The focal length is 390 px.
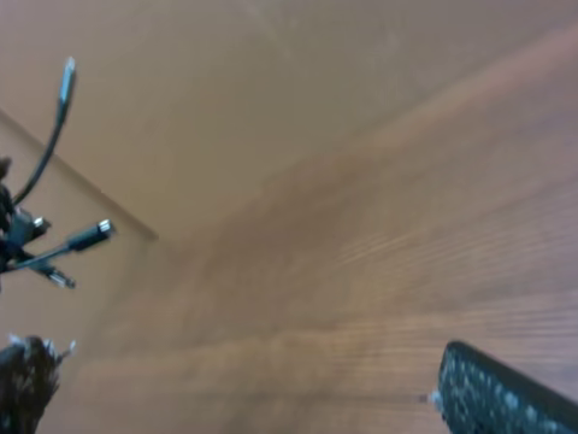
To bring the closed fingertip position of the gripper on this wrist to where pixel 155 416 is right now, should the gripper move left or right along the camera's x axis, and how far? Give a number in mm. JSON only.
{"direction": "left", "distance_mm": 192}

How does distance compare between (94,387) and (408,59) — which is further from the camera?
(94,387)

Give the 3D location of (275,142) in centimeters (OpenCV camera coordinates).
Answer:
(-2.9, -14.4, 76.2)

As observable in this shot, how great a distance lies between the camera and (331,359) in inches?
16.70

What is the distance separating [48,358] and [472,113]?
1.804ft

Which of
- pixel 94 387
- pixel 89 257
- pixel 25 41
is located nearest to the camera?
pixel 25 41

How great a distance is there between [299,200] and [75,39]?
51.4cm

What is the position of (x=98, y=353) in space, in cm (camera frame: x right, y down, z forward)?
(-45.1, 32.4, 88.3)

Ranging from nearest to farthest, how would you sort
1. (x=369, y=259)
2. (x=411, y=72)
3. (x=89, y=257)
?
1. (x=369, y=259)
2. (x=411, y=72)
3. (x=89, y=257)

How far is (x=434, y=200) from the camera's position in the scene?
0.473 metres

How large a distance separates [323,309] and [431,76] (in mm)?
384

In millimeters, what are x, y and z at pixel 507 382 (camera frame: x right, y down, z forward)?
(40, 31, 76)

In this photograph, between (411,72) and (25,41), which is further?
(25,41)

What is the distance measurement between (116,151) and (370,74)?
0.601m

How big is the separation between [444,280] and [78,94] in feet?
2.557

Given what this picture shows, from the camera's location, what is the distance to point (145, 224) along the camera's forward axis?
108.2 centimetres

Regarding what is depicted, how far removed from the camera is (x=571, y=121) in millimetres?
416

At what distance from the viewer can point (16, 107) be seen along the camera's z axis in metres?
0.855

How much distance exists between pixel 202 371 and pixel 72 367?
1.839 feet

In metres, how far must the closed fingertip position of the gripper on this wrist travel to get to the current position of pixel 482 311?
0.313

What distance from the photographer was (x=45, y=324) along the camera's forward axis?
89.8cm

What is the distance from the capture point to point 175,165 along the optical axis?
2.868 ft

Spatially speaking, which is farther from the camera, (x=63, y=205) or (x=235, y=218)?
(x=63, y=205)

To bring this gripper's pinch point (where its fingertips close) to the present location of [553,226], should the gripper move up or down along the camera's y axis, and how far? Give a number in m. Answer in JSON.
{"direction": "up", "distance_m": 0.027}

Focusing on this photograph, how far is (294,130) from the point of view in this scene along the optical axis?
2.395 ft

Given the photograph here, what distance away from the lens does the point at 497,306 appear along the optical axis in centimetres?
34.6

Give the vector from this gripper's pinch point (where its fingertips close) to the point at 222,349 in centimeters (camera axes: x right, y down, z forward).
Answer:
(-9.0, 16.0, 47.4)
